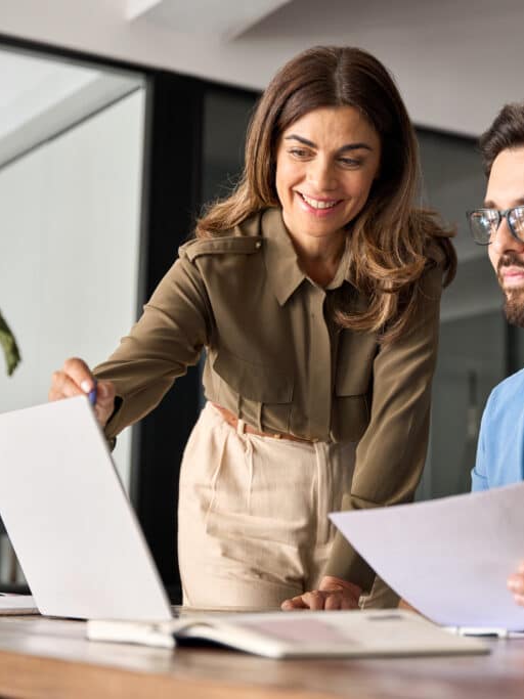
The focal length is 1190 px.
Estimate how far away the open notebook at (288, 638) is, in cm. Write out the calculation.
Edges: (89, 638), (456, 633)
Actual size ≈ 25.9 cm
Size in the image = √((456 − 89)² + (638 − 633)²) = 367 px
Depth = focal length × actual size ÷ size in the image = 1190 × 25.9 ÷ 367 = 84.0 cm
